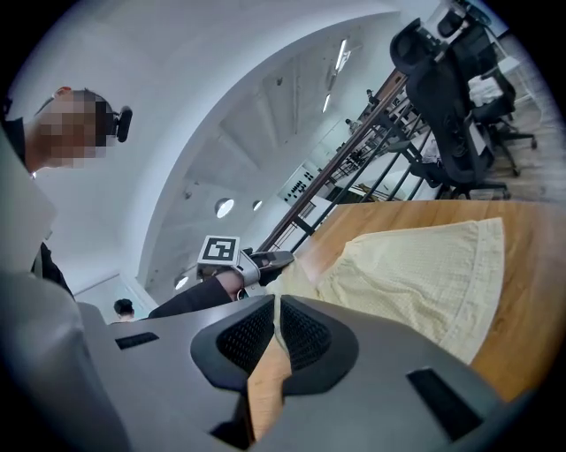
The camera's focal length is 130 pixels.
How far does the point at [263, 260] lie from the point of view of this shot in centimetres? Answer: 25.9 centimetres
How far does the point at [402, 227] lie from the point of view of this shot in centimetres? Answer: 25.7 centimetres
How far does the point at [200, 242] lie from the point of view of this shot in centimetres? Answer: 518.1 centimetres
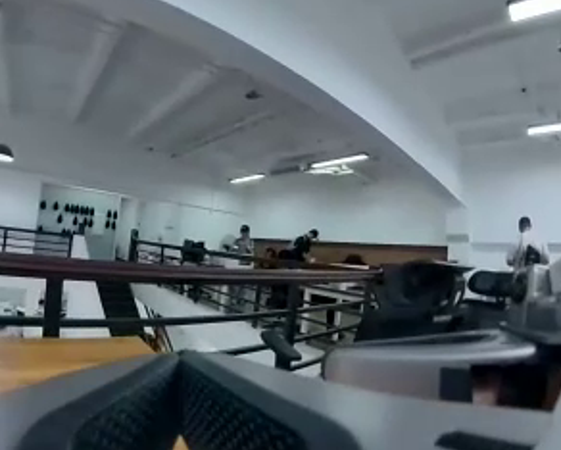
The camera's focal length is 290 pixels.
How far does the point at [60, 322] lie from the point of view of this shot in centimetres? Answer: 78.6 centimetres
How far does the point at [344, 85] lie from the point of view of this shot in centimetres? Answer: 220.4 centimetres
How far does the point at [294, 399] lie from the point of view of this shot in centimetres? Answer: 7.6 centimetres
